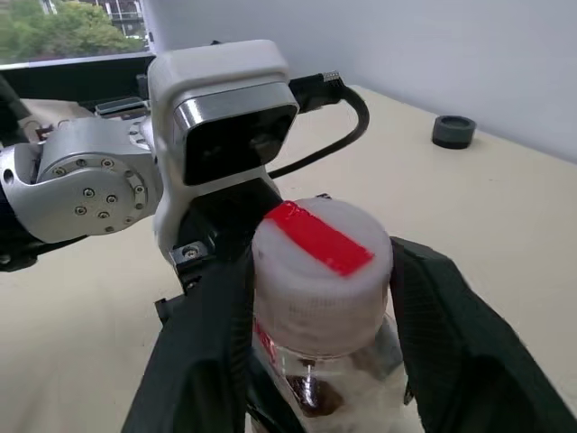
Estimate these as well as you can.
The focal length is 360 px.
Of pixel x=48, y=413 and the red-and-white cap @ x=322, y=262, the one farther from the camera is pixel x=48, y=413.
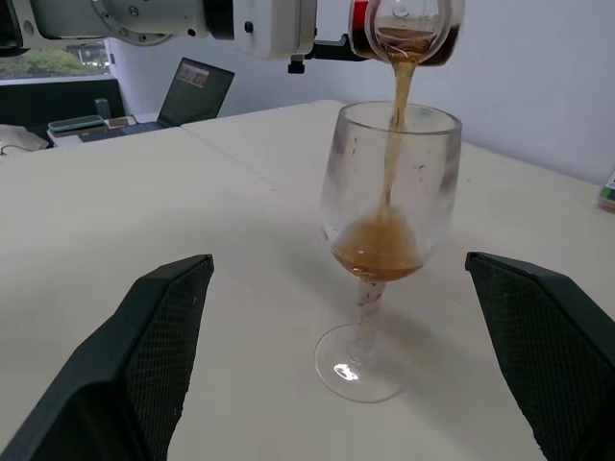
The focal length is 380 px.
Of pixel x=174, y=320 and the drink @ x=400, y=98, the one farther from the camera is the drink @ x=400, y=98.
